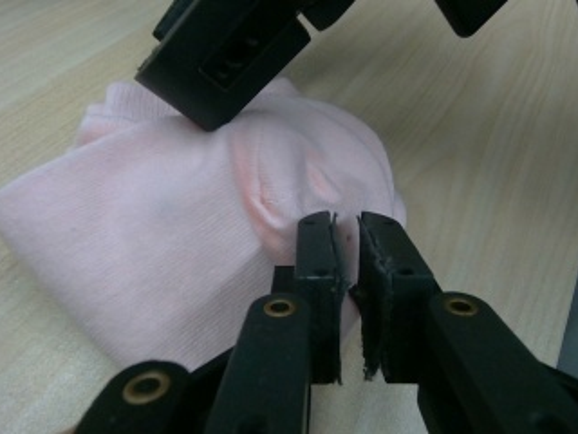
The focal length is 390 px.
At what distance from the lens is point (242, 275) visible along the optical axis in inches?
3.38

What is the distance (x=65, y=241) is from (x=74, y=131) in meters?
0.05

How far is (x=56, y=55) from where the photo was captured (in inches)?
5.61

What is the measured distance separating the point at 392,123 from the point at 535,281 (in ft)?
0.26

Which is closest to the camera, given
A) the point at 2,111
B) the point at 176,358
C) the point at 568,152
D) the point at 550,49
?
the point at 176,358

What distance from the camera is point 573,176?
16.5 cm

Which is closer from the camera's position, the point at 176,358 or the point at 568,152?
the point at 176,358

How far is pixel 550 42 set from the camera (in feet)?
0.70

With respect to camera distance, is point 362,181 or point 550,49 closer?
point 362,181

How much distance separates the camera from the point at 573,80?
200mm

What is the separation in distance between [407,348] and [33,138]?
12.4 cm

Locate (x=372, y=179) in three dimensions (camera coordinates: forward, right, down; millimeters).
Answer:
(109, 24, -10)

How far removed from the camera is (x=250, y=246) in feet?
0.29

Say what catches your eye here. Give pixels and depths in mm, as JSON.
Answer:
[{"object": "pink sock", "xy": [167, 235], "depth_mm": 94}]

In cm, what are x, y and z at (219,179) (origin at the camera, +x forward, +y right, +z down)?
(10.0, -1.7, -0.9)

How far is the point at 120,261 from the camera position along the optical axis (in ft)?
0.30

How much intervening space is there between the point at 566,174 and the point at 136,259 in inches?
6.91

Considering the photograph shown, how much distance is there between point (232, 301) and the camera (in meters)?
0.08
